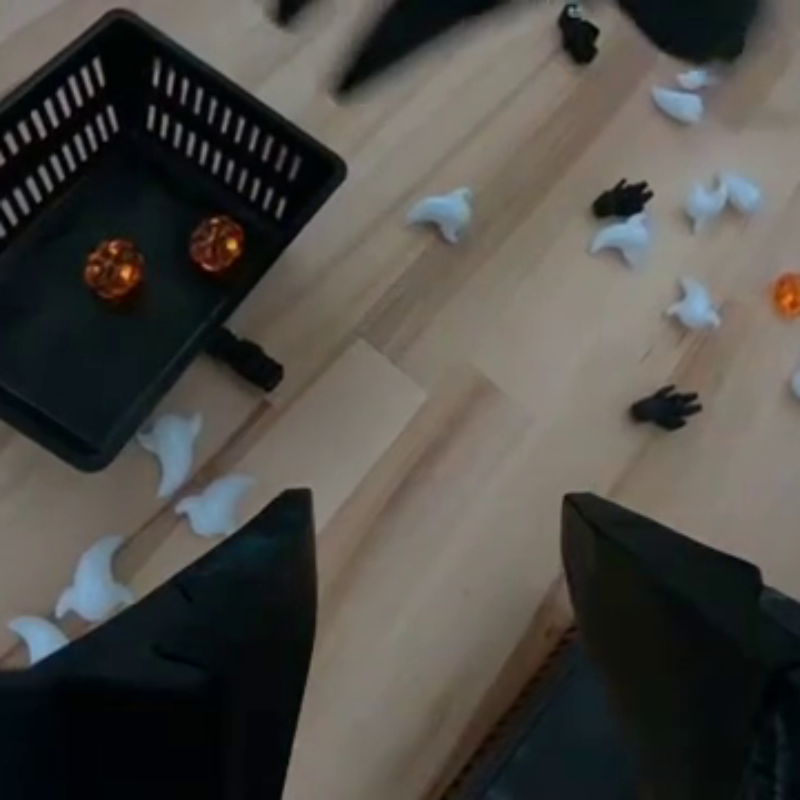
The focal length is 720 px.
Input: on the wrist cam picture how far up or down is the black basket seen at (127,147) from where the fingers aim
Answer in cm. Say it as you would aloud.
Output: Five centimetres up
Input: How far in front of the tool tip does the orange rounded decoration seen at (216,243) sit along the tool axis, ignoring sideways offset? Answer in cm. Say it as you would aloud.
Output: Twenty-two centimetres
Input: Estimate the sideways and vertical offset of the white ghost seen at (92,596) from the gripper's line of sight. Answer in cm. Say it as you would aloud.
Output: Twelve centimetres to the left; ten centimetres down
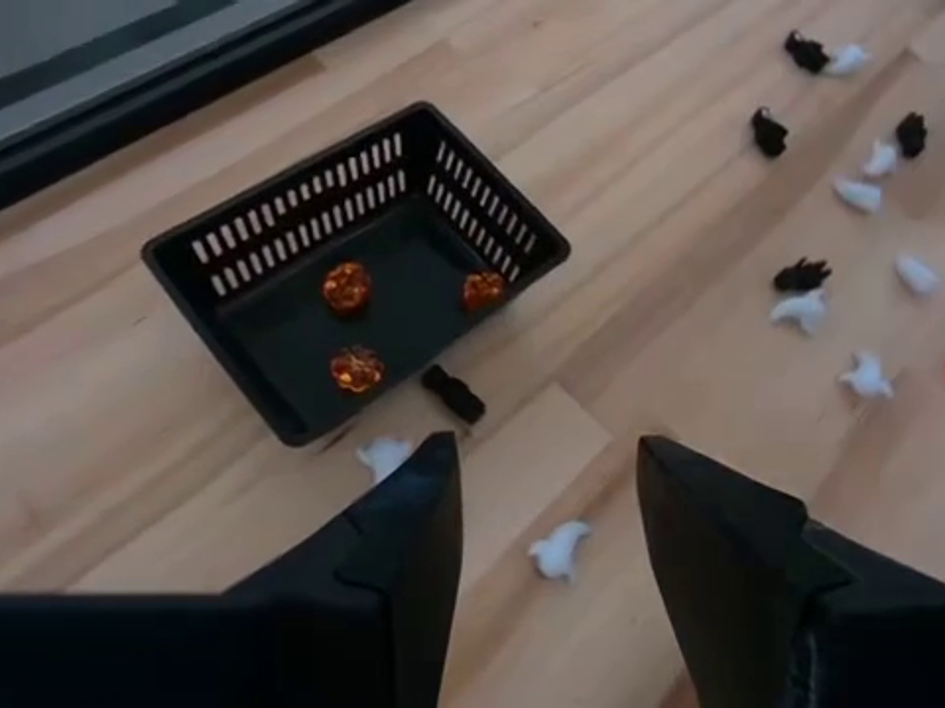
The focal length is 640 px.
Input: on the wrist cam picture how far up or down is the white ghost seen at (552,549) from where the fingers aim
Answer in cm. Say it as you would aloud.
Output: Twelve centimetres down
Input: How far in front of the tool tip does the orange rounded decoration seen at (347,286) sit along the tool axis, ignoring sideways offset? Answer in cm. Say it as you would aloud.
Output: Twenty-two centimetres
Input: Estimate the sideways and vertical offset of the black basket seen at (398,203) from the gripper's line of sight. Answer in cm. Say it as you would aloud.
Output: Seven centimetres to the left; two centimetres up
